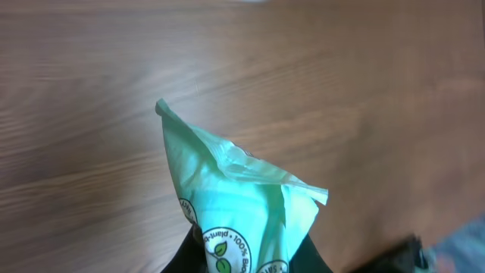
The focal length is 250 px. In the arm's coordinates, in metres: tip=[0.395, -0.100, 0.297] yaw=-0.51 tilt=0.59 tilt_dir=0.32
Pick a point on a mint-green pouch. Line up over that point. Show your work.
Mint-green pouch: pixel (248, 203)
Where the gripper would land: (241, 224)
Gap right in the image ≈ -0.008 m, ignoring height (the point only appears right of the landing spot because of the viewpoint)
Gap up in the image ≈ 0.015 m
Image right, in the arm's axes = (cos(yaw), sin(yaw)) = (cos(-0.51), sin(-0.51)) = (0.873, -0.488)
Image up, in the arm's axes = (-sin(yaw), cos(yaw)) = (0.488, 0.873)
Move = gap right · image right + gap up · image up = -0.008 · (0.873, -0.488) + 0.015 · (0.488, 0.873) = (0.000, 0.017) m
Goal = tip + move = (0.395, -0.100) + (0.000, 0.017) = (0.395, -0.083) m
Distance to move = √(0.000² + 0.017²) = 0.017 m
Lined up before the move (within 0.02 m)? 0.017 < 0.02, so yes
